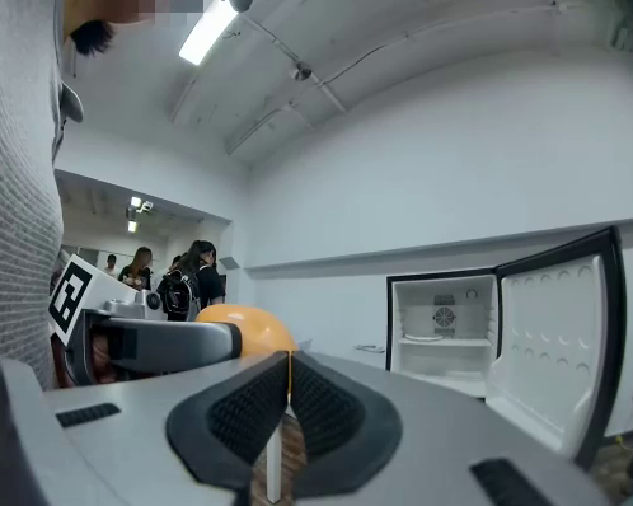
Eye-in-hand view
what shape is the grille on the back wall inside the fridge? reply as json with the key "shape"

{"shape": "round"}

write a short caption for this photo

a black gripper points into a white room with an open, mostly empty small fridge on the right and a few people in the background.

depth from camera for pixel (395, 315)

Pixel (395, 315) appears at a camera distance of 2.4ft.

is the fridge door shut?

no, the fridge door is hanging wide open.

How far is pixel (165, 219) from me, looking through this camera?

Relative to the camera, pixel (165, 219) sits at a depth of 13.7ft.

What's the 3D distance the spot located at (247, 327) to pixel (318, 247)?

The distance separating the spot located at (247, 327) and pixel (318, 247) is roughly 5.8ft.

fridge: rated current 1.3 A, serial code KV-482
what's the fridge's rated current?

1.3 A

